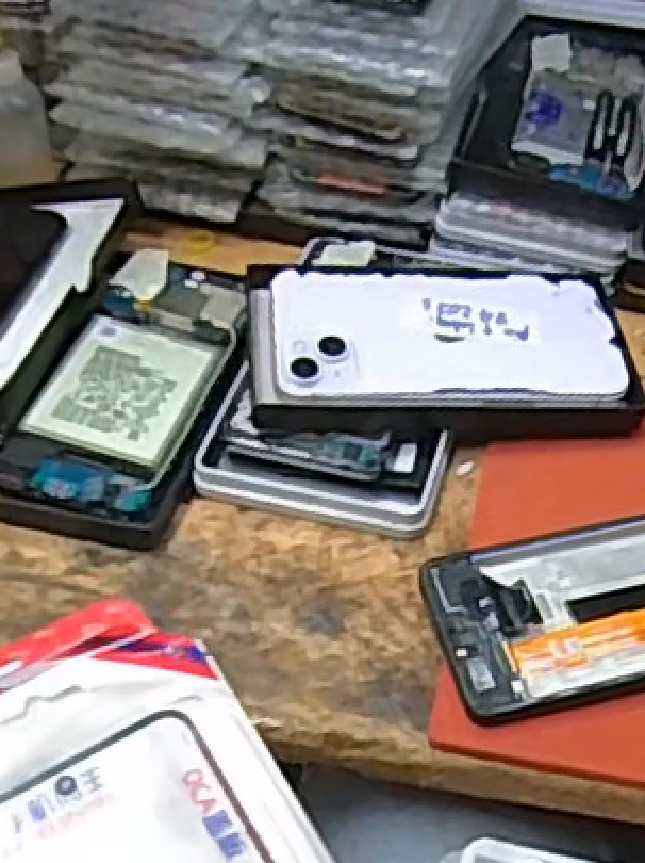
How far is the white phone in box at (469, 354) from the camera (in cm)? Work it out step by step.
Opposite edges: (246, 357), (635, 367)
Actual size ≈ 17.9 cm
Size in the image = √((635 − 246)² + (367 − 357)²) = 389 px
Focal length ≈ 1190 px
Distance = focal length × actual size / size in the image = 1190 × 17.9 / 389 = 54.8 cm
